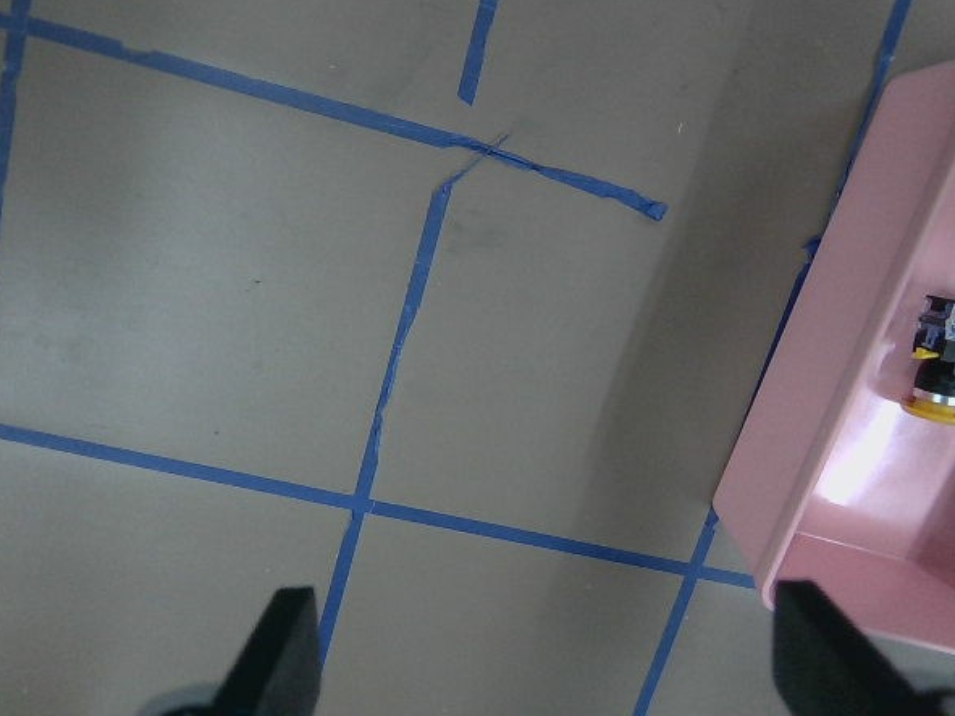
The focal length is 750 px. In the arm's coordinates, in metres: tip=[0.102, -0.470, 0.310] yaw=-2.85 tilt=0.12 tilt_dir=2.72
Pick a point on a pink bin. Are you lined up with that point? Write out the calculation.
Pink bin: at (866, 498)
Where the gripper would land: (457, 327)
Gap right in the image ≈ 0.278 m
Gap up in the image ≈ -0.132 m
Image right, in the arm's axes = (cos(yaw), sin(yaw)) = (cos(-2.85), sin(-2.85)) = (-0.958, -0.287)
Image up, in the arm's axes = (-sin(yaw), cos(yaw)) = (0.287, -0.958)
Move = gap right × image right + gap up × image up = 0.278 × (-0.958, -0.287) + (-0.132) × (0.287, -0.958) = (-0.304, 0.047) m
Goal = tip + move = (0.102, -0.470) + (-0.304, 0.047) = (-0.202, -0.423) m
Length of the move = √((-0.304)² + 0.047²) = 0.308 m
Lined up (within 0.02 m)? 0.308 ≥ 0.02, so no
